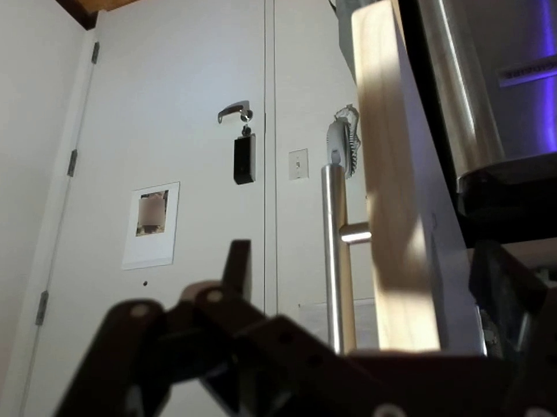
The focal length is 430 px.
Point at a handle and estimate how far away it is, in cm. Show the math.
Pixel: (239, 108)
Edges: (219, 112), (252, 111)
Apparent size = √((252 - 219)² + (112 - 111)²) = 33 px
Actual size ≈ 14.1 cm
Distance = focal length × actual size / apparent size = 430 × 14.1 / 33 = 183.7 cm
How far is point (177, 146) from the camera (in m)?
1.79
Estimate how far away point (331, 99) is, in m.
1.57
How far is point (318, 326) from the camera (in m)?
1.25
